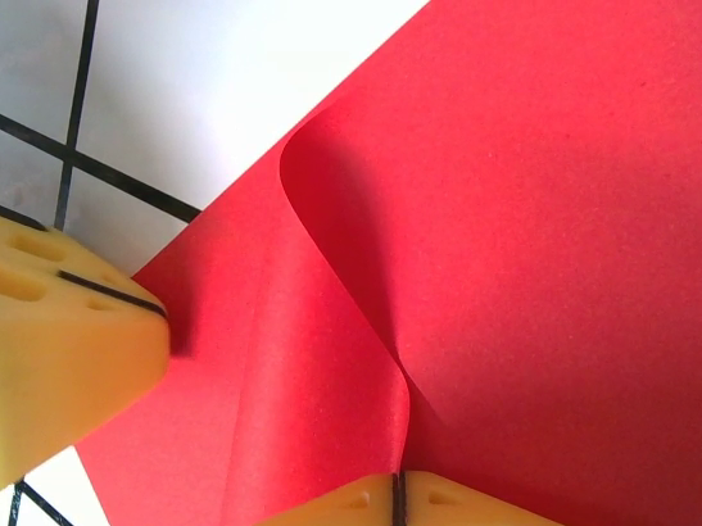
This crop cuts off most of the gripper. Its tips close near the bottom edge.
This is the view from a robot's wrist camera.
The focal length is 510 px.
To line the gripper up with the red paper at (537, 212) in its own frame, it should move 2.1 centimeters to the right and 5.1 centimeters up.
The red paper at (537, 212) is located 5.6 centimeters from the end effector's fingertips.
